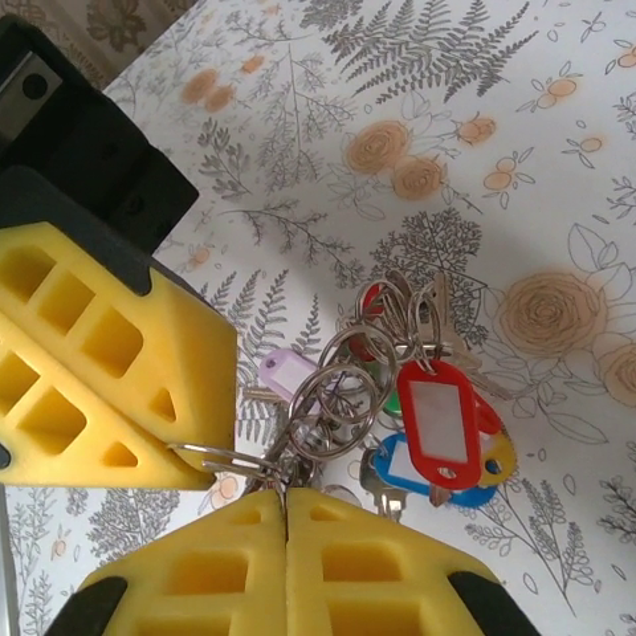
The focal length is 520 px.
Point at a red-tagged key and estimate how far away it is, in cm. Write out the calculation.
Pixel: (439, 403)
Edge pixels: (433, 361), (444, 487)
Size in pixels = √((444 − 433)² + (487 − 361)²) = 126 px
True size ≈ 3.8 cm
Distance = focal length × true size ÷ size in pixels = 520 × 3.8 ÷ 126 = 15.7 cm
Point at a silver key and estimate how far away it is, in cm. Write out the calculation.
Pixel: (388, 500)
Edge pixels: (362, 461), (401, 514)
Size in pixels = √((401 − 362)² + (514 − 461)²) = 66 px
True size ≈ 2.6 cm
Distance = focal length × true size ÷ size in pixels = 520 × 2.6 ÷ 66 = 20.5 cm
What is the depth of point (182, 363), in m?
0.098
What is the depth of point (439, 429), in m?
0.151
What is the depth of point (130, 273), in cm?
9.9
